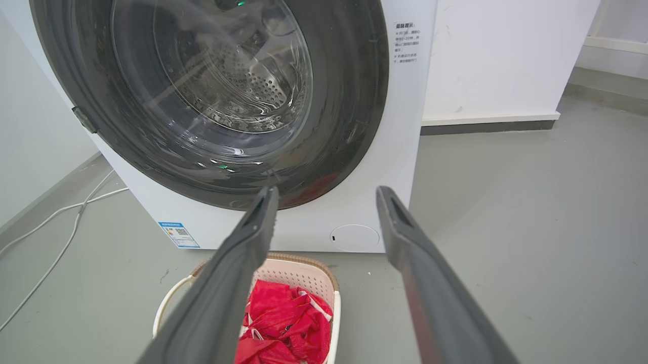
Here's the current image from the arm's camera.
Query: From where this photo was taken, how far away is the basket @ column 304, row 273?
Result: about 512 mm
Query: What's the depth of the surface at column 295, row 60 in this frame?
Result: about 382 mm
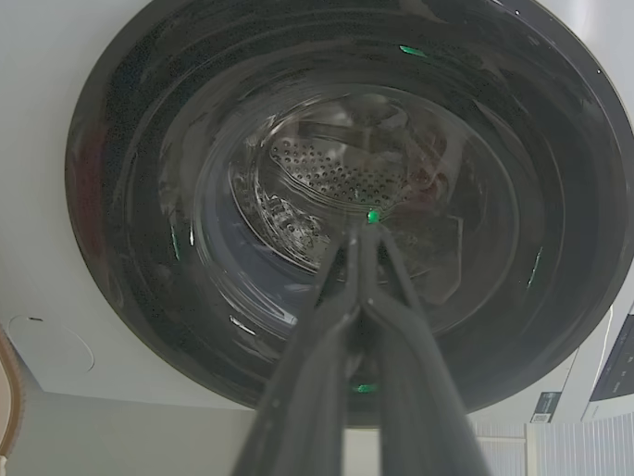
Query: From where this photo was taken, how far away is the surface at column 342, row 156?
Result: about 442 mm
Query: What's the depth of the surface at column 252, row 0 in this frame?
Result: about 298 mm
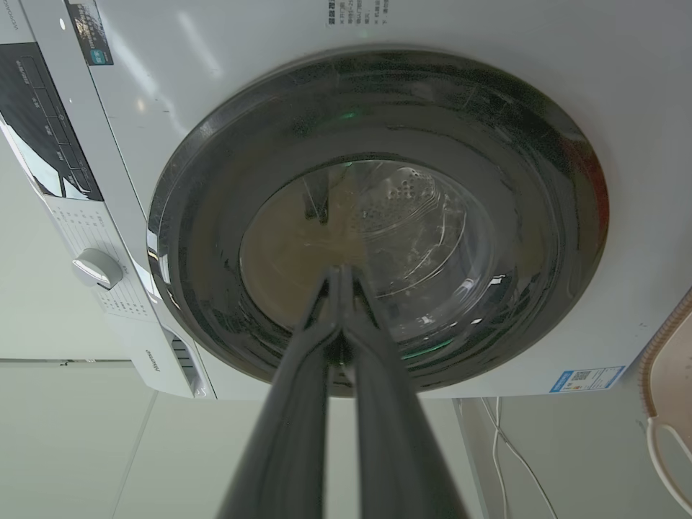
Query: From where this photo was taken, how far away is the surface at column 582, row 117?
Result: about 339 mm
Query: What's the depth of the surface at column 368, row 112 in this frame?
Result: about 285 mm
